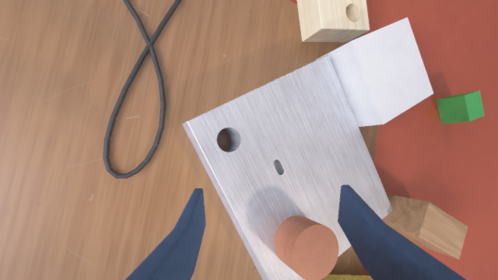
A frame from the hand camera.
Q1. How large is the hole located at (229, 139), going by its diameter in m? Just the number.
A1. 0.015

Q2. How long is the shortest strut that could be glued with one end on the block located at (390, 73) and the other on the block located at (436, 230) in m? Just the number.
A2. 0.073

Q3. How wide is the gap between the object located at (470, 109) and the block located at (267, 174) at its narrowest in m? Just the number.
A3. 0.121

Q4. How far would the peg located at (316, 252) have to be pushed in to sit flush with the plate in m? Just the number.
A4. 0.023

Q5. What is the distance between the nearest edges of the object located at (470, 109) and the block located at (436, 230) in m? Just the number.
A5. 0.095

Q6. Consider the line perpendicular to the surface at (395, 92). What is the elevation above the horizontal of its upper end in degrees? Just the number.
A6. 90

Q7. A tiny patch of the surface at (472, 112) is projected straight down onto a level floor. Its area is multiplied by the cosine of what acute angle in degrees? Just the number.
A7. 0

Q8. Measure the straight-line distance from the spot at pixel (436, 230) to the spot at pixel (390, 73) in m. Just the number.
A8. 0.126

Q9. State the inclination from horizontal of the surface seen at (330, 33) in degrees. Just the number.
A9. 90

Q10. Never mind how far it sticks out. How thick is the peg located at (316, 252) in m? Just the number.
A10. 0.032

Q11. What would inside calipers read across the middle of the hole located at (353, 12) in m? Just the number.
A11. 0.014

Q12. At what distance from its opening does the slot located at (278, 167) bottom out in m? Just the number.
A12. 0.005

